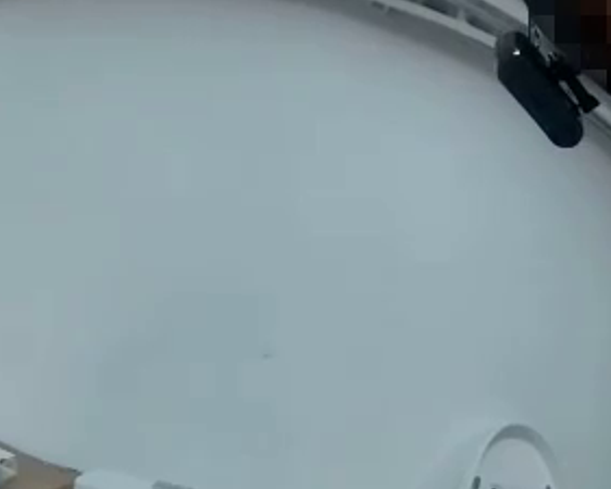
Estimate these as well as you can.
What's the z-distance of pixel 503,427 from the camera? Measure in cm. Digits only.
65.2
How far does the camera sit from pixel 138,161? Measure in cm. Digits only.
98.5
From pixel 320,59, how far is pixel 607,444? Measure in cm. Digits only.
176.3
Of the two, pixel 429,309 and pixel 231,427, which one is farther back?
pixel 429,309
